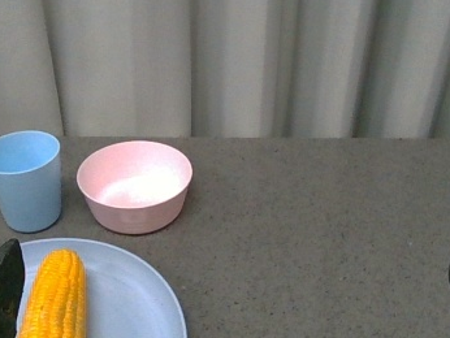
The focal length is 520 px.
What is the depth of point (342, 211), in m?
0.554
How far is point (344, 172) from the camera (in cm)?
62.2
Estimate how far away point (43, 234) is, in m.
0.528
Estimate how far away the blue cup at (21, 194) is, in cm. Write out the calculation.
True span ≈ 10.3 cm
Edge pixels: (18, 132), (23, 232)
Span in pixels = sqrt((23 - 18)^2 + (232 - 132)^2) = 100 px
Distance from the camera = focal length * true span / span in pixels = 520 * 10.3 / 100 = 53.6 cm
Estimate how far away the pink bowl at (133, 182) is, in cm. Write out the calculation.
True span ≈ 11.3 cm
Edge pixels: (79, 187), (187, 187)
Span in pixels = 187 - 79 = 108 px
Distance from the camera = focal length * true span / span in pixels = 520 * 11.3 / 108 = 54.4 cm
